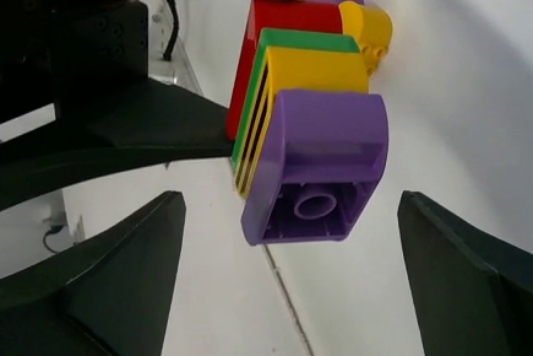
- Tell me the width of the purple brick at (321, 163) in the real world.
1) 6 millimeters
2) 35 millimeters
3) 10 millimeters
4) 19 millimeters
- 2
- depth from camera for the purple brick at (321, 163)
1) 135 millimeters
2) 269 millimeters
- 1
